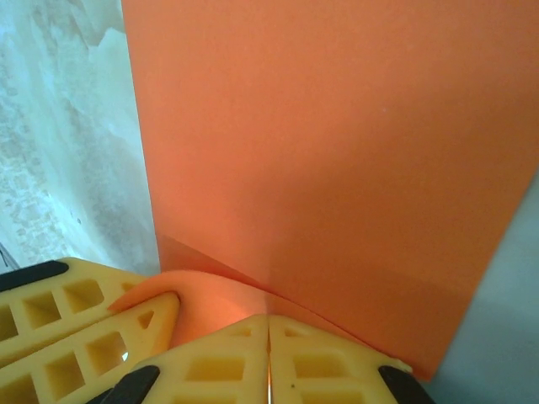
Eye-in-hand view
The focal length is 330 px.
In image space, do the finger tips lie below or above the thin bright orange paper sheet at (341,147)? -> Below
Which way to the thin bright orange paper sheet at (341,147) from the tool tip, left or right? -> Right
